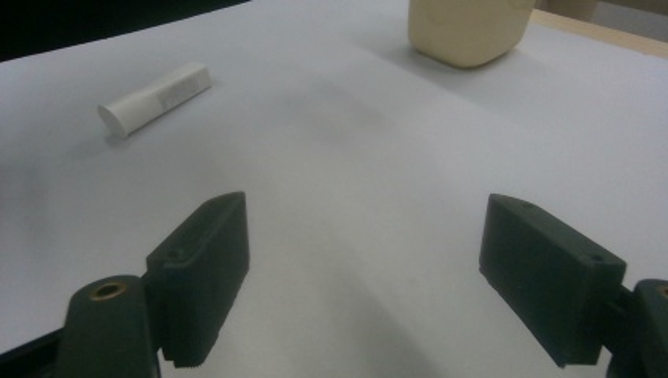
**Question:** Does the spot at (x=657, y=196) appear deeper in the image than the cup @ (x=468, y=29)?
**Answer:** no

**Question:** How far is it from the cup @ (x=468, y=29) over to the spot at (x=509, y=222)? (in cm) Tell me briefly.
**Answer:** They're about 22.8 cm apart.

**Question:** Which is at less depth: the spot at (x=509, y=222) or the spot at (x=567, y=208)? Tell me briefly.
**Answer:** Closer: the spot at (x=509, y=222)

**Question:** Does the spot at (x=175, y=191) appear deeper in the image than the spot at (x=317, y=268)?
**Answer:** yes

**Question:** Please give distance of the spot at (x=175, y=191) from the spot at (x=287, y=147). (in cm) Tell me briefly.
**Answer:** It comes to 7.7 cm.

